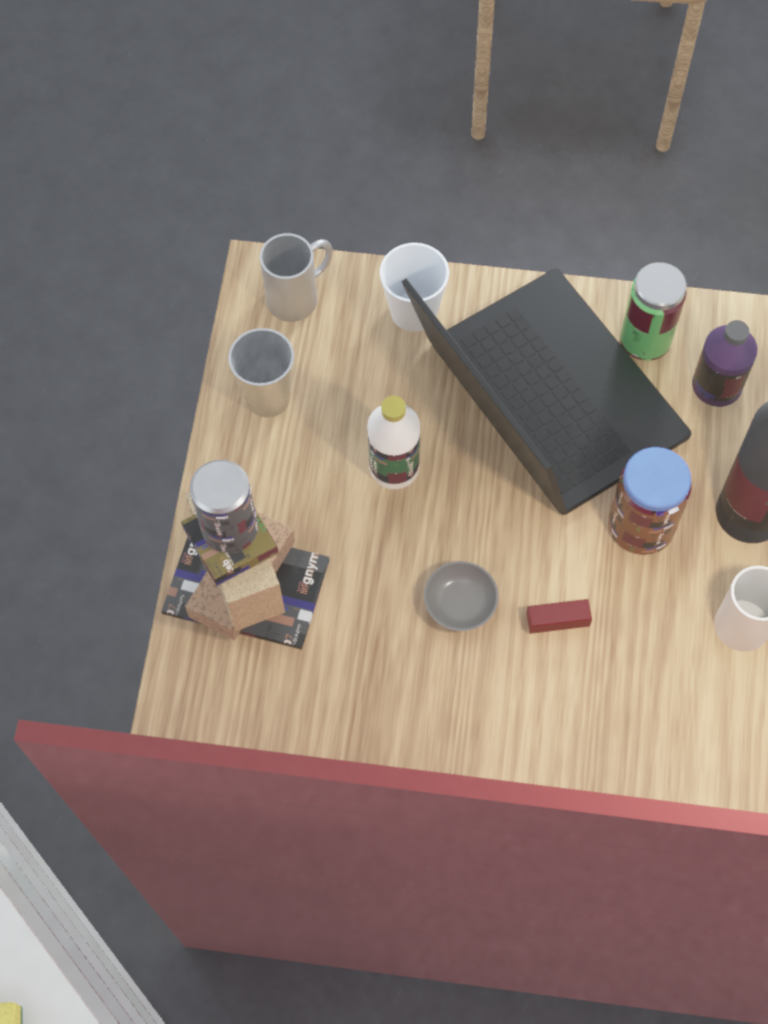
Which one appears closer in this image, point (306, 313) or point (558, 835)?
point (558, 835)

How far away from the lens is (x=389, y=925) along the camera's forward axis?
2.130 m

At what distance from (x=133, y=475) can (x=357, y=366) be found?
3.041 ft

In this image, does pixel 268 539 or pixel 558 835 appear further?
pixel 268 539

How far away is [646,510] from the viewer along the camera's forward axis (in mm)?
1893

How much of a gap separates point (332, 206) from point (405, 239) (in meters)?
0.168

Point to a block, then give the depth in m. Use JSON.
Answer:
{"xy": [559, 616], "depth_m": 1.949}

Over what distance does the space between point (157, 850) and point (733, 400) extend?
3.097 feet

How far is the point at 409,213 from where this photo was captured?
317.0 centimetres

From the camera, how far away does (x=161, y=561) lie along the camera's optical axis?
2.867 metres

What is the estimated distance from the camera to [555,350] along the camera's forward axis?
6.960ft

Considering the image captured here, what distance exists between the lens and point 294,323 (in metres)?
2.158

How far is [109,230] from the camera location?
316.3 cm

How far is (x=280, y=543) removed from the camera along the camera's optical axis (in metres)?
1.971

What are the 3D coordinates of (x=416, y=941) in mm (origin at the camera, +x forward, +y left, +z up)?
(2223, -46, -608)

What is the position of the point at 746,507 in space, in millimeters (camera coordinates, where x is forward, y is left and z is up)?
(1933, -446, 6)

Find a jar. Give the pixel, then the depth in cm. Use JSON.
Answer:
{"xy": [653, 311], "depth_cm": 201.2}

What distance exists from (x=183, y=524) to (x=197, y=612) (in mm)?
138

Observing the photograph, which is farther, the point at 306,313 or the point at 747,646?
the point at 306,313
